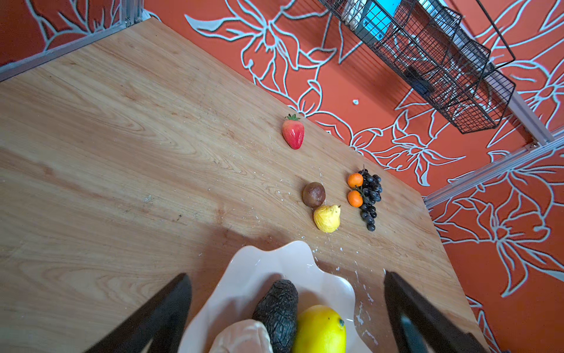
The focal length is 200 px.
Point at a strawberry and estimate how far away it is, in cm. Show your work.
Location: (293, 134)
Edges: (281, 131), (304, 131)
Size in pixels = 304 - 281 = 23 px
Actual size ≈ 6.0 cm
Depth = focal length · actual size / size in pixels = 200 · 6.0 / 23 = 52.2 cm
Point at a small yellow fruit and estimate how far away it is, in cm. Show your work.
Location: (327, 218)
Edges: (313, 218), (340, 218)
Size in pixels = 340 - 313 = 27 px
Actual size ≈ 5.4 cm
Depth = focal length · actual size / size in pixels = 200 · 5.4 / 27 = 40.0 cm
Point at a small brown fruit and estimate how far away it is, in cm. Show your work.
Location: (313, 194)
Edges: (309, 183), (317, 207)
Size in pixels = √((317 - 309)² + (207 - 183)²) = 25 px
Actual size ≈ 5.2 cm
Depth = focal length · actual size / size in pixels = 200 · 5.2 / 25 = 41.6 cm
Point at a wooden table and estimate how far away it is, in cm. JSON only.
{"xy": [122, 153], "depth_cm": 29.5}
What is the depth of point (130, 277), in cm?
22.9
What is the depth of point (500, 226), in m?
0.67
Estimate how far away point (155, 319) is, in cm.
7.0
